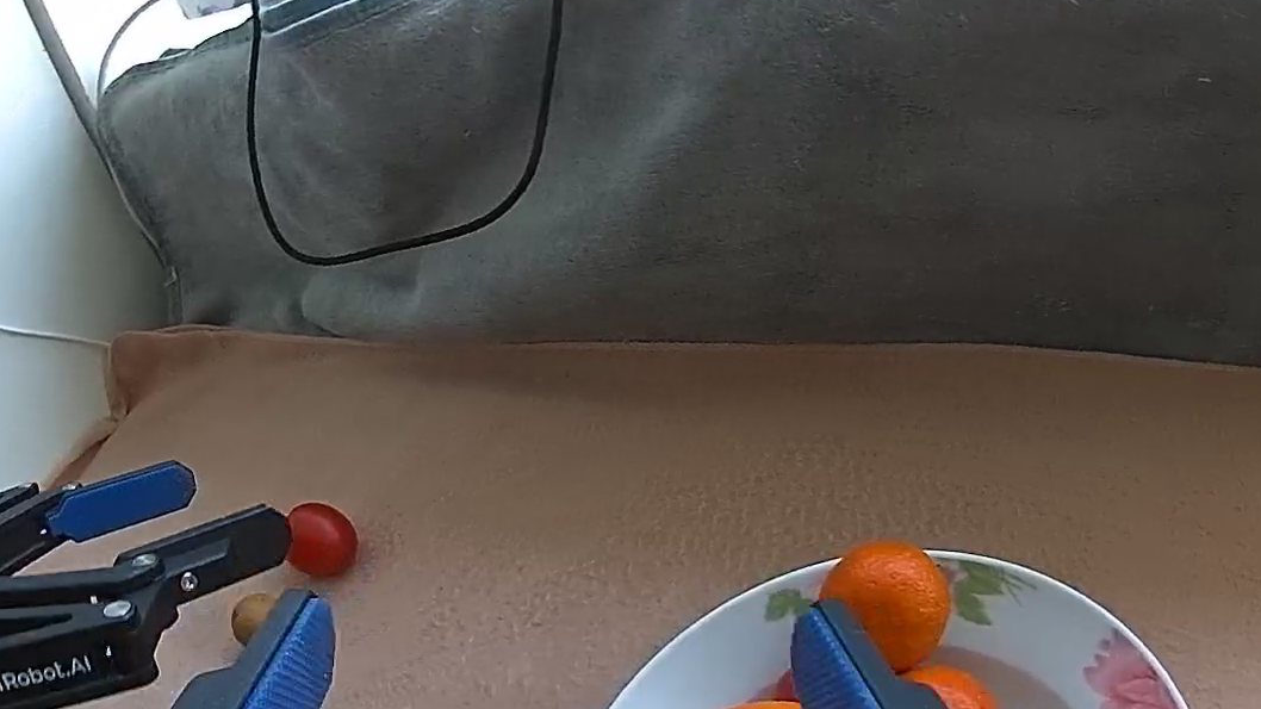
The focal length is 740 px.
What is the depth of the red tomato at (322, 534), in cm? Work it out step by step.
True size ≈ 3.1 cm
Opposite edges: (322, 504), (322, 577)
Size in the image = 577 − 504 = 73 px
Depth = focal length × true size ÷ size in the image = 740 × 3.1 ÷ 73 = 31.4 cm
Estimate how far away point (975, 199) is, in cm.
22.3
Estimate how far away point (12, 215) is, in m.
0.370
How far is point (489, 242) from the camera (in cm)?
32.3
